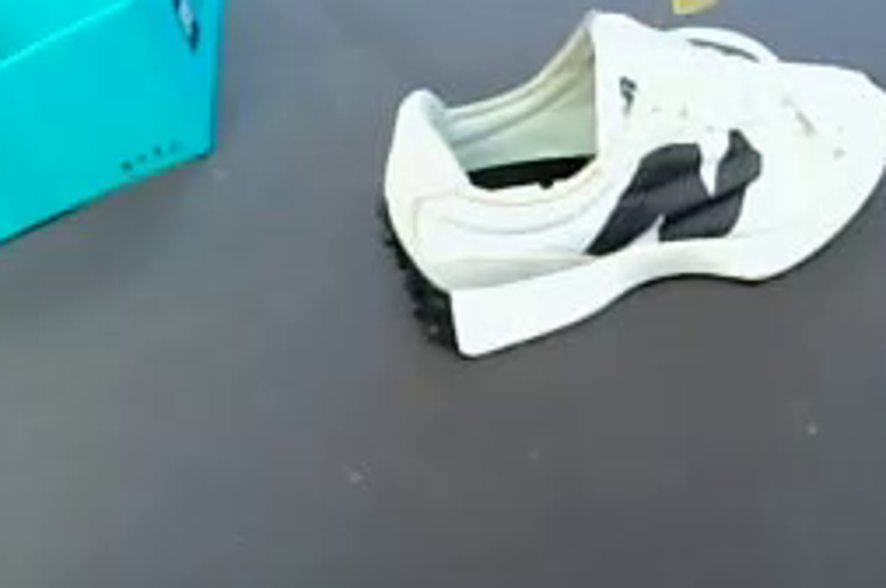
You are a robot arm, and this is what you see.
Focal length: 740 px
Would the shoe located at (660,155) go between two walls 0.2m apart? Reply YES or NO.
YES
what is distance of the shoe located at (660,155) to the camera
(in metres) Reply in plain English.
The photo places the shoe located at (660,155) at a depth of 0.316m.
